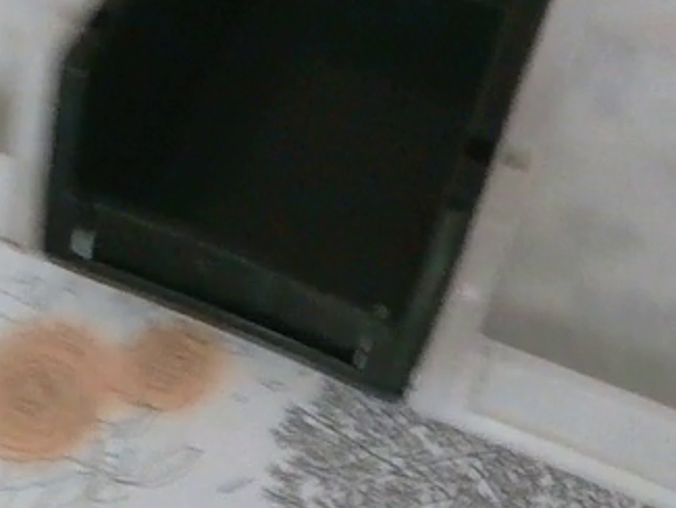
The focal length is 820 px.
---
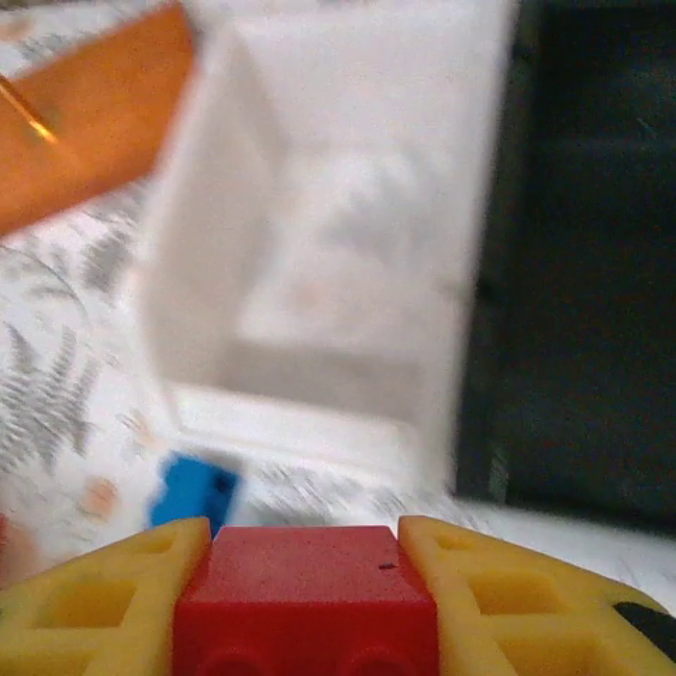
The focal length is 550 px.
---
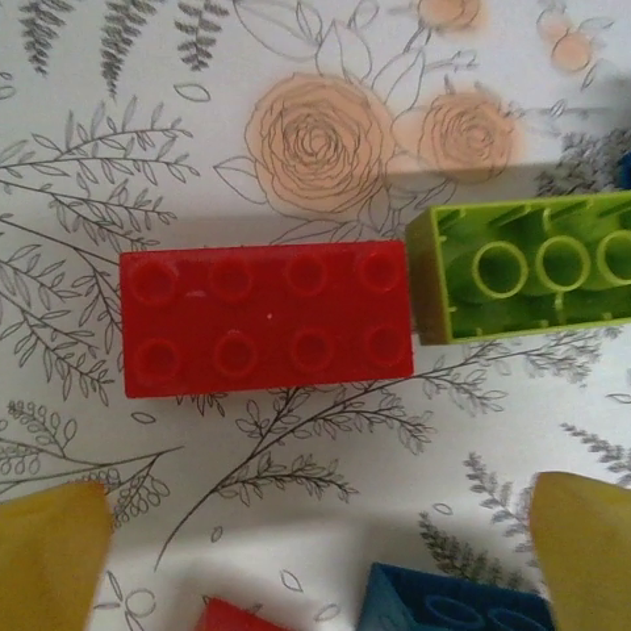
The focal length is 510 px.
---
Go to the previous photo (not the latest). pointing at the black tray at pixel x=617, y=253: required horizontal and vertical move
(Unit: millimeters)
Right 134 millimeters / up 7 millimeters.
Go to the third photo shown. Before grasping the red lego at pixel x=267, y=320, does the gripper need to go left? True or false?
True.
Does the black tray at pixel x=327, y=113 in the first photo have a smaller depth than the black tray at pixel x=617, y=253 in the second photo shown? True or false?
False.
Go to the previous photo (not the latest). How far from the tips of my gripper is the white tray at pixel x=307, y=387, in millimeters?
About 155 millimeters.
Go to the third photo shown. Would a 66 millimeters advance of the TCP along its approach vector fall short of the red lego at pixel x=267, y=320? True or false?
False.
